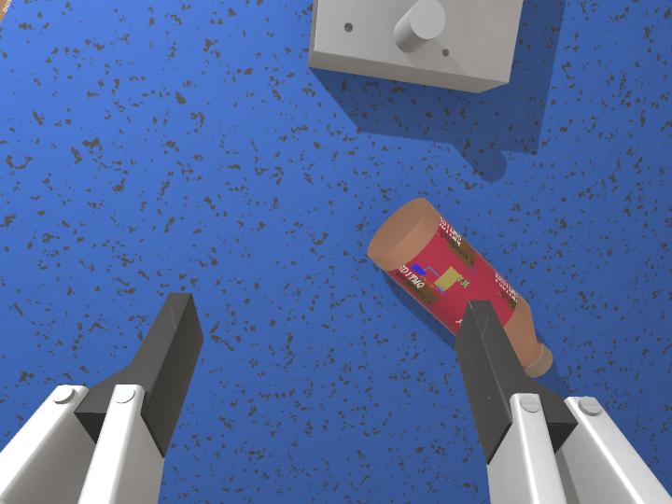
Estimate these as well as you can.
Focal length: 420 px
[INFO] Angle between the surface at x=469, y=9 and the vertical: 90°
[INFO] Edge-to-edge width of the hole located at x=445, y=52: 5 mm
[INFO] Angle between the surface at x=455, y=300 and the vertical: 69°
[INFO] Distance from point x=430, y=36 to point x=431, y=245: 127 mm
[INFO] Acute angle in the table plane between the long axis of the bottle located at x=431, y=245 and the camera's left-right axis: 43°
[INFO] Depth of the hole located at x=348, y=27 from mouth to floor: 8 mm
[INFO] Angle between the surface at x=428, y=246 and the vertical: 84°
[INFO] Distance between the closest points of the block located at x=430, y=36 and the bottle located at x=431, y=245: 84 mm
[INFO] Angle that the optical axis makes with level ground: 75°
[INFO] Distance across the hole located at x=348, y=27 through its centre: 6 mm
